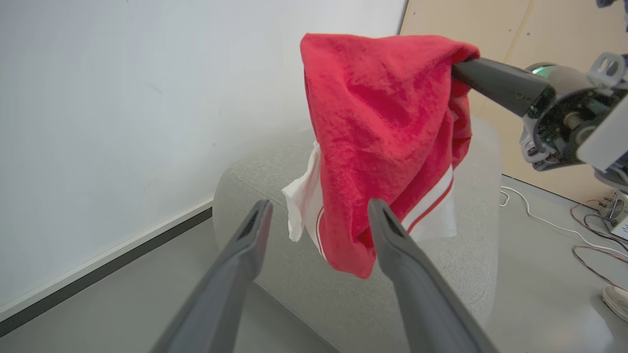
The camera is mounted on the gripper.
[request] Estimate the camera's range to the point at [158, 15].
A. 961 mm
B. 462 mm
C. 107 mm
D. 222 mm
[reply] B.
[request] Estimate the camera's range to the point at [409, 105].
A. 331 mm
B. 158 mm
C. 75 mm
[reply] B.
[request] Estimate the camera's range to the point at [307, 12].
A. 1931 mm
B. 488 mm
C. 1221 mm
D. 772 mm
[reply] D.
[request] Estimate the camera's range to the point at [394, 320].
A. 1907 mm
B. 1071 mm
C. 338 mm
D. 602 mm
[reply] C.
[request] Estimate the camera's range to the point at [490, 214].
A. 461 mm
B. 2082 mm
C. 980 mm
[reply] A.
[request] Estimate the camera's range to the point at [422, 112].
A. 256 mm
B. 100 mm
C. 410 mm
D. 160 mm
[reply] D.
